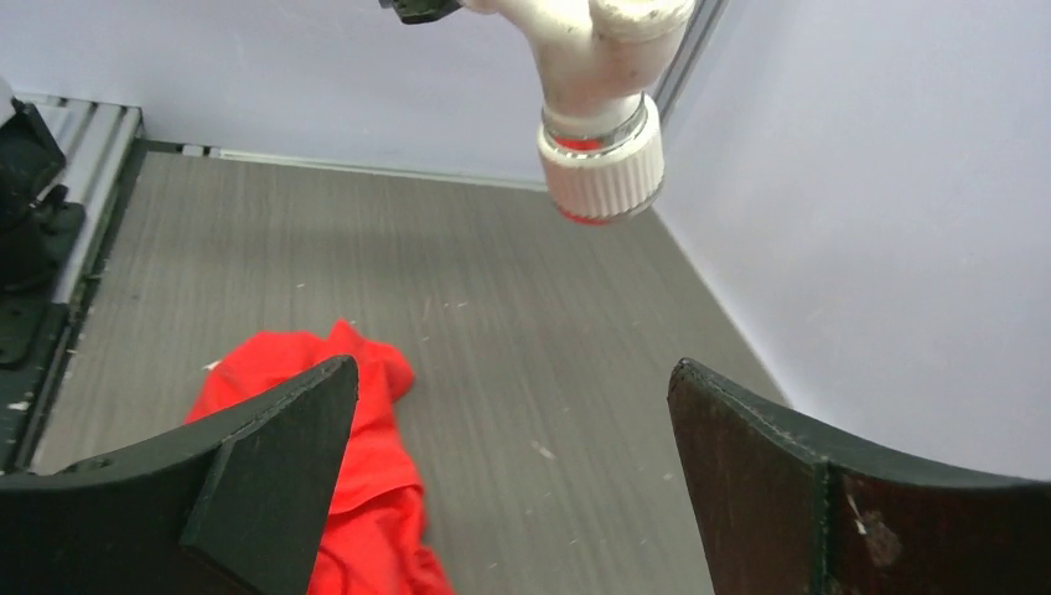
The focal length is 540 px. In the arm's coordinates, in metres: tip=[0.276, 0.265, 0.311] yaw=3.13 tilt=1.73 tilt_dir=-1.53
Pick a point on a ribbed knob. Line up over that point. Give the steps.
Ribbed knob: pixel (601, 155)
Going straight down, the gripper lands: below the picture
Gap right in the picture ≈ 0.009 m
Gap up in the picture ≈ 0.034 m
Picture right, in the arm's axes = (cos(yaw), sin(yaw)) = (cos(3.13), sin(3.13)) = (-1.000, 0.012)
Picture up, in the arm's axes = (-sin(yaw), cos(yaw)) = (-0.012, -1.000)
Move = gap right × picture right + gap up × picture up = 0.009 × (-1.000, 0.012) + 0.034 × (-0.012, -1.000) = (-0.009, -0.034) m
Target = tip + move = (0.276, 0.265) + (-0.009, -0.034) = (0.267, 0.231) m
Distance to move = √((-0.009)² + (-0.034)²) = 0.035 m
Already lined up (within 0.02 m)? 0.035 ≥ 0.02, so no
